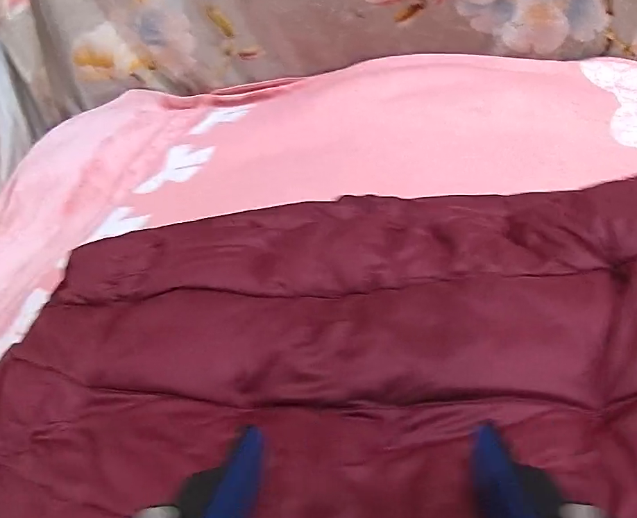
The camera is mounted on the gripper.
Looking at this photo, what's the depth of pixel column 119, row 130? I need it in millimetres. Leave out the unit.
641
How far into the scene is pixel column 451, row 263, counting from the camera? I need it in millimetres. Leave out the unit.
183
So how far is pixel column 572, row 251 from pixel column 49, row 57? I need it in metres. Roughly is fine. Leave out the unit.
0.88
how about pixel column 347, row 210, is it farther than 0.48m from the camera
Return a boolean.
False
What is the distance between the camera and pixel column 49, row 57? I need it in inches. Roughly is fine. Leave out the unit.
25
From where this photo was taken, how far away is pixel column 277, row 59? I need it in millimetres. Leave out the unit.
650
